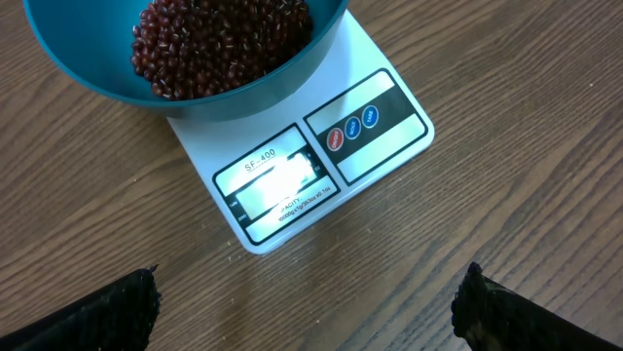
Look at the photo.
Input: Pixel column 395, row 189 — depth?
A: 37.8 cm
B: 22.3 cm
Output: B
Input: Ranking pixel column 18, row 181 and pixel column 159, row 72 by distance from the camera, which comes out farther?
A: pixel column 18, row 181
B: pixel column 159, row 72
Output: A
Input: What's the straight distance from pixel column 61, row 268 over to pixel column 135, row 154?
A: 5.4 cm
B: 9.6 cm
C: 17.1 cm
Output: B
Input: From where this photo was taken, how far away is pixel column 135, row 154?
A: 71.1 cm
B: 41.3 cm
C: 24.0 cm
Output: C
Input: I need to know if pixel column 131, row 221 is closer than 40 cm to the camera.
A: Yes
B: No
Output: A
Input: How much distance separates the camera from pixel column 61, row 268?
A: 22.5 cm
B: 12.7 cm
C: 7.2 cm
Output: A
